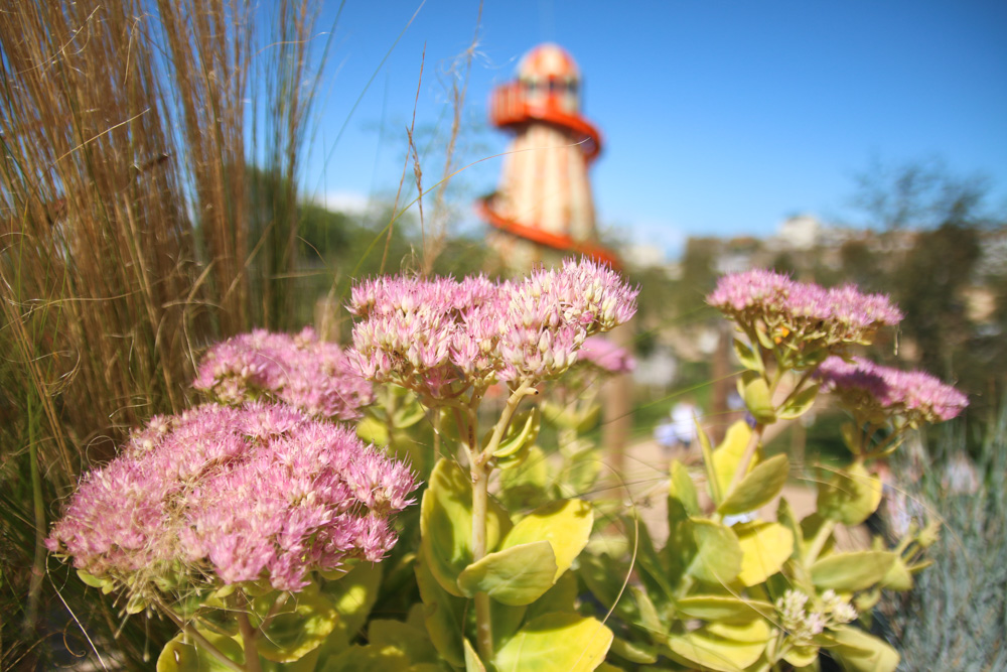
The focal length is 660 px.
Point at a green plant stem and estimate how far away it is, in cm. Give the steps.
Position in the image: (482, 506)
Edges: (482, 659), (519, 385)
Size in the image = √((519 - 482)² + (659 - 385)²) = 276 px
Real size ≈ 10.4 cm
Distance from the camera = focal length · real size / size in the image = 660 · 10.4 / 276 = 24.9 cm
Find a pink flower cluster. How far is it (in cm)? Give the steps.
Position in the image: (234, 502)
Edges: (52, 529), (415, 484)
Size in the image = √((415 - 52)² + (529 - 484)²) = 366 px
Real size ≈ 12.2 cm
Distance from the camera = focal length · real size / size in the image = 660 · 12.2 / 366 = 22.0 cm
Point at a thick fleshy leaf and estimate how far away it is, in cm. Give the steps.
Position in the image: (453, 524)
Edges: (452, 461), (454, 594)
Size in the image = √((454 - 452)² + (594 - 461)²) = 133 px
Real size ≈ 5.4 cm
Distance from the camera = focal length · real size / size in the image = 660 · 5.4 / 133 = 26.8 cm
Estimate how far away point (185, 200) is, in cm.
35.4
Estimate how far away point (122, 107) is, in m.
0.31
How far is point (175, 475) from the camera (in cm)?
22.8
